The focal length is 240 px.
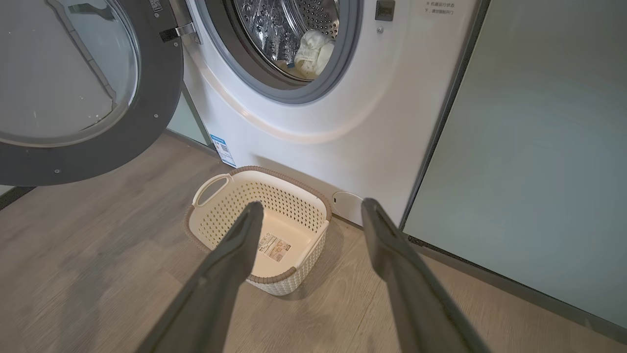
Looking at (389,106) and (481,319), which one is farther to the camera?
(481,319)

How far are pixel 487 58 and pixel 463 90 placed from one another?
0.042 metres

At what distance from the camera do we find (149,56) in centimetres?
44.9

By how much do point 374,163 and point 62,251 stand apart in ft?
2.982

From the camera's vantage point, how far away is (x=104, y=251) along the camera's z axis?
0.657m

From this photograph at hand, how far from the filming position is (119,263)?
0.626 m

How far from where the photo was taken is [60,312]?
547mm

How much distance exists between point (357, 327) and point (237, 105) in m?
0.555

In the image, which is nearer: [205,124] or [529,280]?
[529,280]

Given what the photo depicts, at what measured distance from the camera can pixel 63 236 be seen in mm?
708

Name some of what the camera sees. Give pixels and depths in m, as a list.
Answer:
- basket (215, 220): 0.604 m

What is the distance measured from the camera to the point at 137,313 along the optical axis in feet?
1.750

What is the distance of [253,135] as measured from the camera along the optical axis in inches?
23.63

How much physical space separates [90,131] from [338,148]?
46.9 centimetres

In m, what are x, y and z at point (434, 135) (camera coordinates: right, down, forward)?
(0.174, -0.057, 0.342)

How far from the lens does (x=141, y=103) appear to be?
0.476 metres

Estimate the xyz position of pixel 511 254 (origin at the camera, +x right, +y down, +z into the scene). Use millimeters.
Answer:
(344, 136, 404)

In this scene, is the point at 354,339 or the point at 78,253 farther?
the point at 78,253
